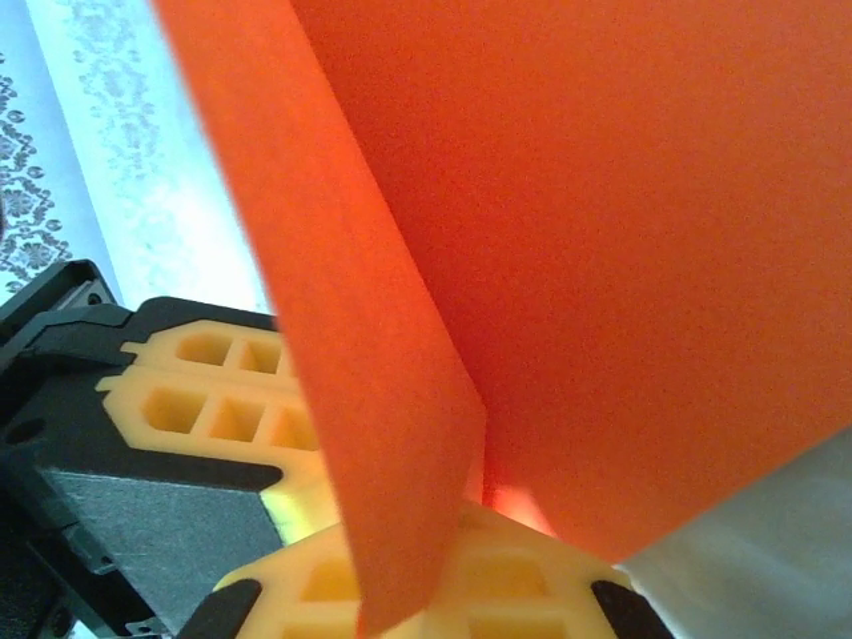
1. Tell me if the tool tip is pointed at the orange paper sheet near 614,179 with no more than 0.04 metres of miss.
no
